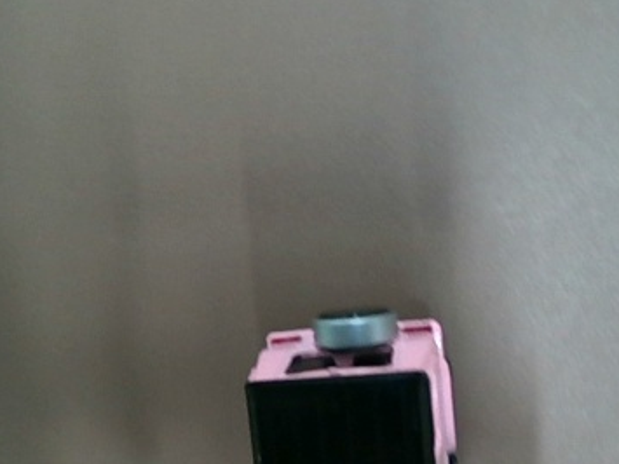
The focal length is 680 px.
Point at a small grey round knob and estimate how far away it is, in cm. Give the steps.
Position in the image: (367, 327)
Endpoints: (314, 333), (396, 326)
Span in the image = √((396 - 314)² + (333 - 326)²) = 82 px
Real span ≈ 1.9 cm
Distance = focal length × real span / span in the image = 680 × 1.9 / 82 = 15.8 cm
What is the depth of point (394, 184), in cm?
18.8
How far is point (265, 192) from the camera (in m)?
0.193
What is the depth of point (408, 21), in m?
0.182
